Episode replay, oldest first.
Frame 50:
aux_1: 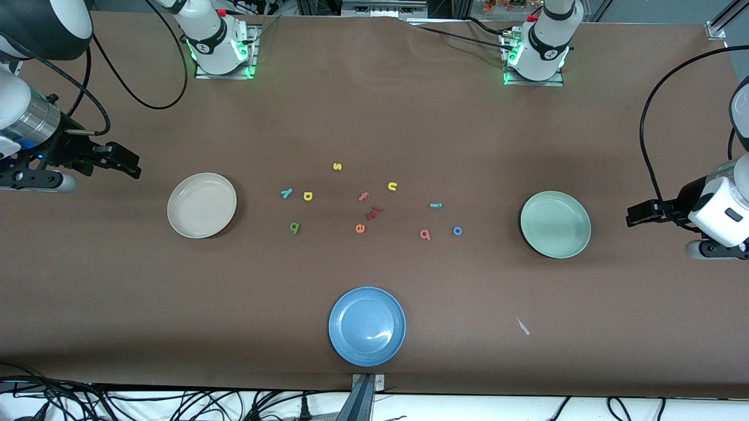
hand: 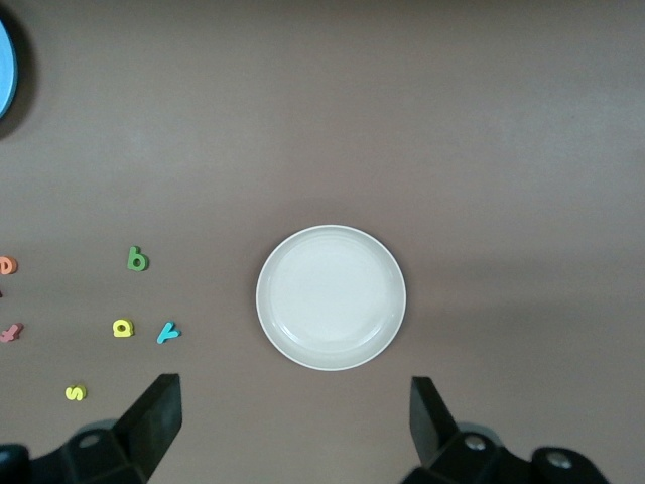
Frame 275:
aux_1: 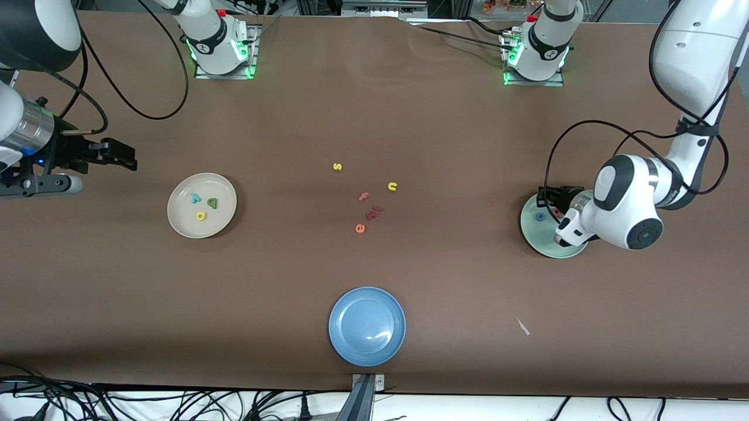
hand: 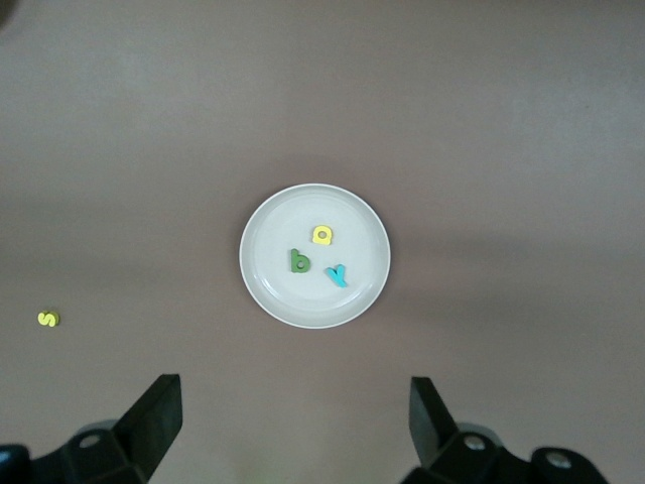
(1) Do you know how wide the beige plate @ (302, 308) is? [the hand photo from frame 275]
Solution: About 7.9 inches
